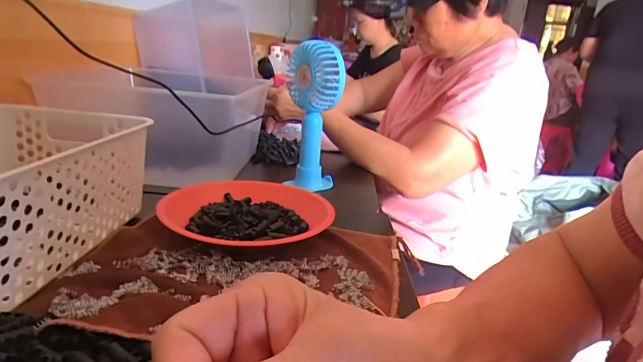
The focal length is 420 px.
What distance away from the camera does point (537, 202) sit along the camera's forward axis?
181.1 cm

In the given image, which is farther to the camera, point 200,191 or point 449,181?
point 449,181

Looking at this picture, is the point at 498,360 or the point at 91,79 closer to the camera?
the point at 498,360

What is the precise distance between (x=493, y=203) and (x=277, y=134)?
0.524 m

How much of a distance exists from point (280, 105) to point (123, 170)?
0.425 meters

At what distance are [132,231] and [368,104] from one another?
0.839 meters

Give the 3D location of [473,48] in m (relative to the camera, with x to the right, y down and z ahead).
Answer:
(0.331, -0.289, 0.904)

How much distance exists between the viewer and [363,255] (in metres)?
0.441

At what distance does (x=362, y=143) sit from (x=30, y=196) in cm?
53.3

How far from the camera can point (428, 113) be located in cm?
90.9

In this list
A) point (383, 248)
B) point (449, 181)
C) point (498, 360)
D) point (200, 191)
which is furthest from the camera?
point (449, 181)

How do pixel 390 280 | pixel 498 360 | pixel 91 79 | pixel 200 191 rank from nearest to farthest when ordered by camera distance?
1. pixel 498 360
2. pixel 390 280
3. pixel 200 191
4. pixel 91 79

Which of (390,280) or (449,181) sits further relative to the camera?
(449,181)

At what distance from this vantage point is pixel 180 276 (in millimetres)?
372

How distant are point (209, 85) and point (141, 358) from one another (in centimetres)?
81.3

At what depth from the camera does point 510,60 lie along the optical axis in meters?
0.808

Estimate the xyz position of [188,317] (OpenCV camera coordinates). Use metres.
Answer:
(-0.048, 0.049, 0.149)

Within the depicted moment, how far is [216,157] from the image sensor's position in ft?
2.685

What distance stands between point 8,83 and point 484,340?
790 millimetres

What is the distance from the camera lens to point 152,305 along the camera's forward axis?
31.3 centimetres

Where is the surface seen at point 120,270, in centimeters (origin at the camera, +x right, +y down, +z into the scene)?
(-18.3, 8.1, 37.7)

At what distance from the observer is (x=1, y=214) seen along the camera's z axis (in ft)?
1.334

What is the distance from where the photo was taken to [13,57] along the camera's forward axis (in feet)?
2.124
